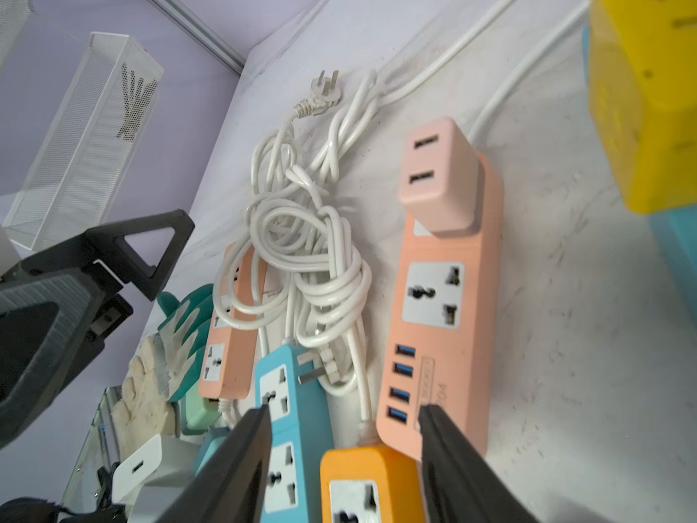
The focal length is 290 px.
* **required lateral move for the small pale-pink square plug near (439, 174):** right
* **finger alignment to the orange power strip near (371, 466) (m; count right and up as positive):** [0.016, -0.079]
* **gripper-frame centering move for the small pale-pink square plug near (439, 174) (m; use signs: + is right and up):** [0.043, 0.060]
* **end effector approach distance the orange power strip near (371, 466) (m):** 0.033
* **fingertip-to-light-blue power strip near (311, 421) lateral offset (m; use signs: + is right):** -0.022
